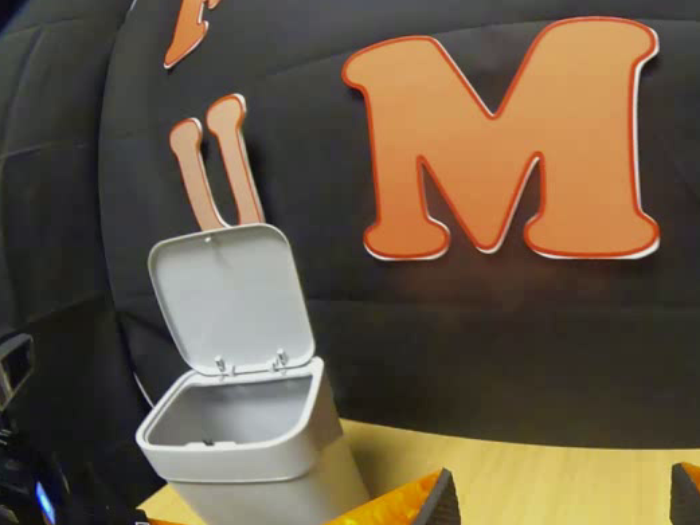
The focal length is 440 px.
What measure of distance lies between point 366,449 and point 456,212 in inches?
19.72

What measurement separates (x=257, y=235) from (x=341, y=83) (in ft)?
0.768

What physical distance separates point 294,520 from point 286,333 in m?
0.249

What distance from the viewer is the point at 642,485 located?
1.381ft

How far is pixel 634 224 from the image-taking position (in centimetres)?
37.4

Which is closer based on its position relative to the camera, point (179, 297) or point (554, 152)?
point (554, 152)

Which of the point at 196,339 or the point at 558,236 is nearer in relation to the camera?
the point at 558,236

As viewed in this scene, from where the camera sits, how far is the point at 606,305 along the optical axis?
1.399 ft

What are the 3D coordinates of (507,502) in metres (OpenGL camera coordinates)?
(0.183, -0.379, -0.487)

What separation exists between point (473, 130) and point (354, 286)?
0.295 metres

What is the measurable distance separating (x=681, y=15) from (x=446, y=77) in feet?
0.877

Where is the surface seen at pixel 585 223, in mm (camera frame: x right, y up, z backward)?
(243, 50, -404)

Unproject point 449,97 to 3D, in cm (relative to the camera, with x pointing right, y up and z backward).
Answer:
(9.3, 20.7, -44.1)

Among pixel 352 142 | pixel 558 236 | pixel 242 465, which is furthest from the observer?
pixel 352 142

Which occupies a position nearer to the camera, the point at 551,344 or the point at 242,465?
the point at 242,465

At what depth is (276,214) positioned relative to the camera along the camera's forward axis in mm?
654

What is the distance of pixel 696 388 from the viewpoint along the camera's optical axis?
395 mm

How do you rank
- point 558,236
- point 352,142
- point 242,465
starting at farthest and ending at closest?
point 352,142 > point 558,236 > point 242,465

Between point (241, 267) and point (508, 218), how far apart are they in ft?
1.038

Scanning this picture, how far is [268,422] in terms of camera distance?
577 millimetres

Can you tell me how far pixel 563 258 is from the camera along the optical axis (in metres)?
0.435

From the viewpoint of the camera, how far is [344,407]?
0.741 meters

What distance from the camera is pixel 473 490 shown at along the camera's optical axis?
53.3 cm
